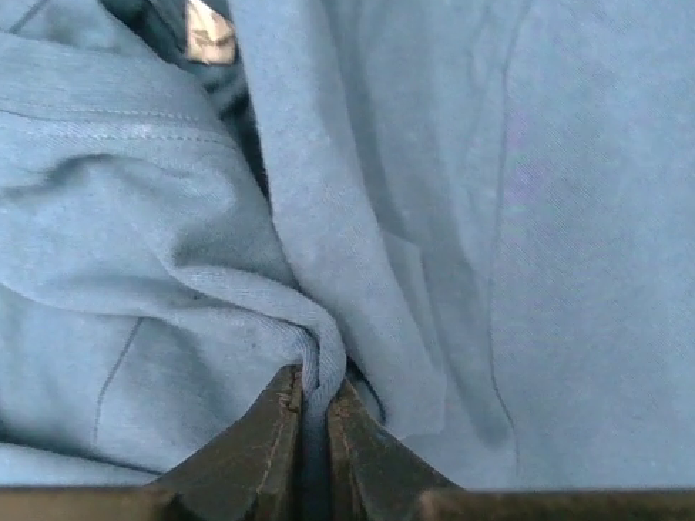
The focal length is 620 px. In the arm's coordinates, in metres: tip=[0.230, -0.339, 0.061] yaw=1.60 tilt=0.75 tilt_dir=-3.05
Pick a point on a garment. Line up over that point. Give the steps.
Garment: at (583, 224)
Spot straight below the gripper: (312, 385)
Offset right in the image ≈ 0.076 m
Offset up in the image ≈ 0.039 m
Image right, in the arm's axes = (cos(yaw), sin(yaw)) = (cos(1.60), sin(1.60)) = (-0.029, 1.000)
Image up, in the arm's axes = (-sin(yaw), cos(yaw)) = (-1.000, -0.029)
Move = offset right · image right + offset up · image up = 0.076 · (-0.029, 1.000) + 0.039 · (-1.000, -0.029) = (-0.041, 0.075) m
Target = tip + move = (0.230, -0.339) + (-0.041, 0.075) = (0.189, -0.264) m
Distance to move = √((-0.041)² + 0.075²) = 0.085 m
Lined up already (within 0.02 m)? 0.085 ≥ 0.02, so no
